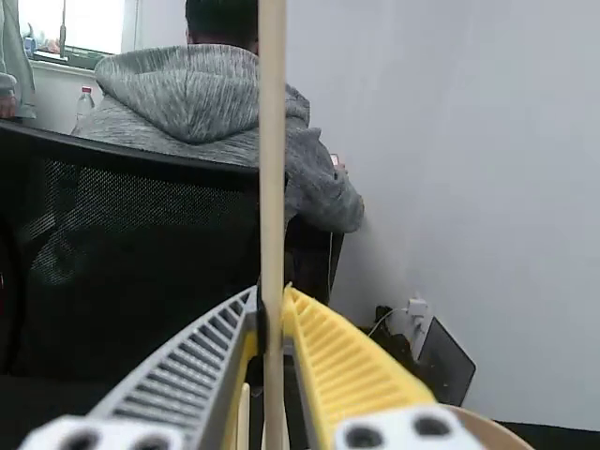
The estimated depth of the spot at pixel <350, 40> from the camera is 1.73 metres.
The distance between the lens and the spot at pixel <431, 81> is 1.53 metres.
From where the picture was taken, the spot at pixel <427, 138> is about 1.54 metres away.
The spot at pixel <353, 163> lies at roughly 1.83 metres from the camera.
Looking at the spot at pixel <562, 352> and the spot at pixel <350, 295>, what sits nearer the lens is the spot at pixel <562, 352>.
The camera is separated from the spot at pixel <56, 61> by 2.08 metres.
